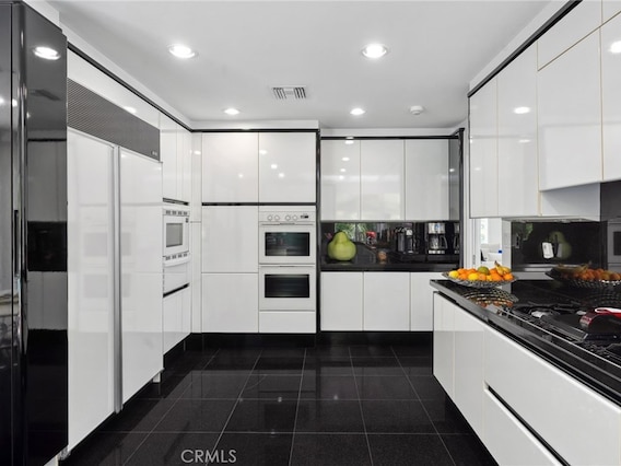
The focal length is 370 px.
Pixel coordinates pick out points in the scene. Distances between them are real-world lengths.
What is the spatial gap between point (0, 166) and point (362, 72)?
2.21 m

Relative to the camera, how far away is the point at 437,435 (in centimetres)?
228

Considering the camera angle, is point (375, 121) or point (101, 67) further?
point (375, 121)

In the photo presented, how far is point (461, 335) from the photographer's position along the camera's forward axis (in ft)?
7.14

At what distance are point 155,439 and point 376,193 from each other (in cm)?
315

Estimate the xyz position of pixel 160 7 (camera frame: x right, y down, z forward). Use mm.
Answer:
(-771, -1161, 1936)

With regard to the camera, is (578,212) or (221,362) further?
(221,362)

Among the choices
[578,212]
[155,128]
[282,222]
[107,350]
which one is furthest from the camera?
[282,222]

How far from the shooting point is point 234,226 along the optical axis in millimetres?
4064

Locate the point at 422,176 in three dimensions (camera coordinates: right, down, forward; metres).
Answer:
(1.31, -0.66, 4.27)

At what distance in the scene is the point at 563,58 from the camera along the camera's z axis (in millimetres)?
1709

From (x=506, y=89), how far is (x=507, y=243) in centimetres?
107

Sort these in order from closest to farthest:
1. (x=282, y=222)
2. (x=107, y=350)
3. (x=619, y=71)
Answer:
(x=619, y=71) < (x=107, y=350) < (x=282, y=222)

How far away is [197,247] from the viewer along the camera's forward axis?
4051 mm

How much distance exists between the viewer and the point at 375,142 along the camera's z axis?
14.1 feet

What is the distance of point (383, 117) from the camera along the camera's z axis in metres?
3.86

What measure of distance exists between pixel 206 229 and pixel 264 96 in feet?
5.20

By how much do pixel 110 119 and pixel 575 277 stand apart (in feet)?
9.91

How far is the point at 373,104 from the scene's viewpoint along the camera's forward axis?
3.44 metres

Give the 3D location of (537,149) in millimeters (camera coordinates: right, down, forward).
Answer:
(1212, -446, 1937)

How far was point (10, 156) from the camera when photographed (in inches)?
63.7

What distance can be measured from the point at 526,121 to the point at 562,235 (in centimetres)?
73
